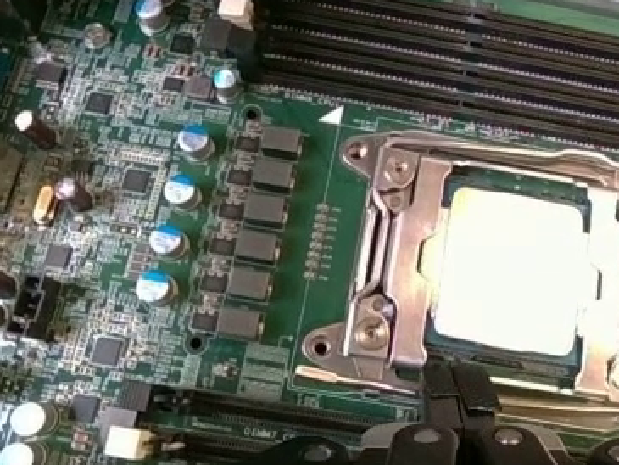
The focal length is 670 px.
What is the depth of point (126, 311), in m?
0.174
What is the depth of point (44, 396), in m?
0.165
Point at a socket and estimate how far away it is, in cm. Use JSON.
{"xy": [375, 277], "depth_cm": 17.9}
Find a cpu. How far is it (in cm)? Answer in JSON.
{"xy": [513, 267], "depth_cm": 18.0}
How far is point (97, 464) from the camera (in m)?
0.162
